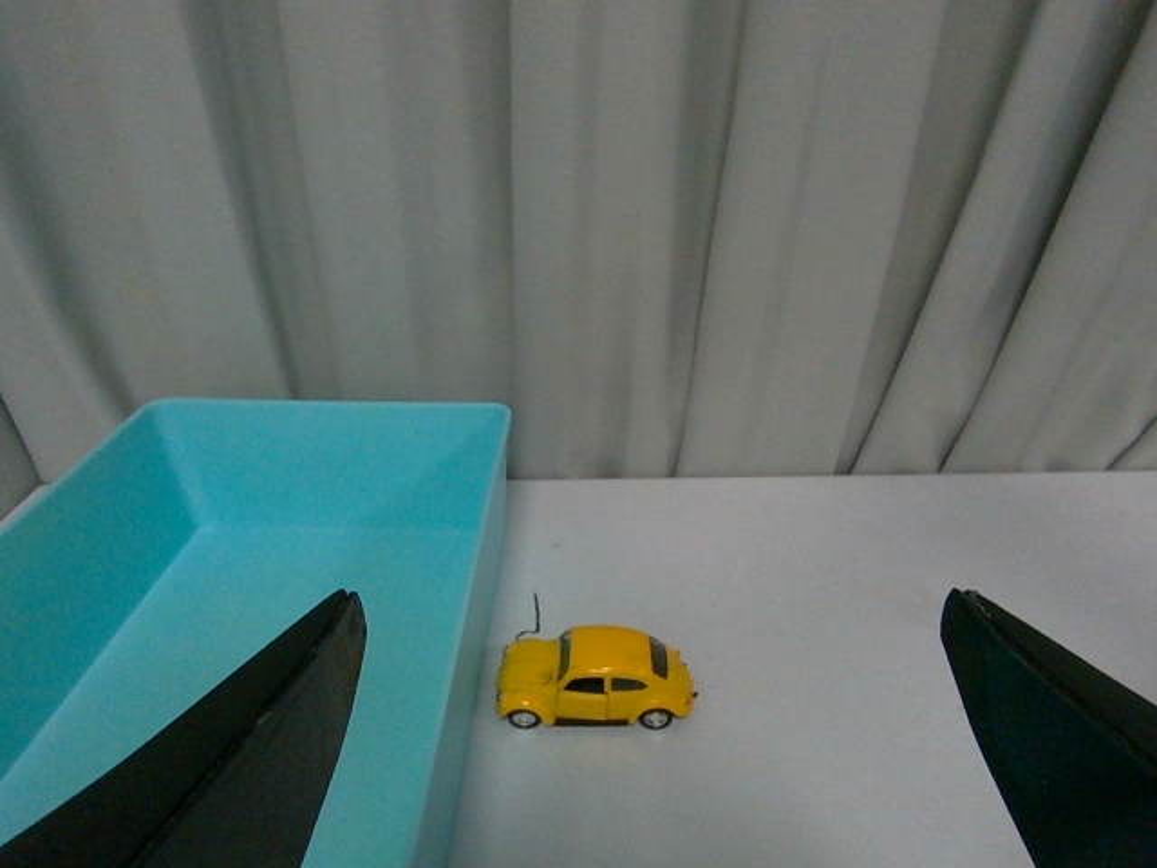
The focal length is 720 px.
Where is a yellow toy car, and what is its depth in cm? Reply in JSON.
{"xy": [597, 675], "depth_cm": 36.4}
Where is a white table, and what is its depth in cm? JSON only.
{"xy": [834, 595], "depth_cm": 46.9}
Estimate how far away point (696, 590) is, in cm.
47.1
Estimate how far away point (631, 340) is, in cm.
50.2
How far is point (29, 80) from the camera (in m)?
0.402
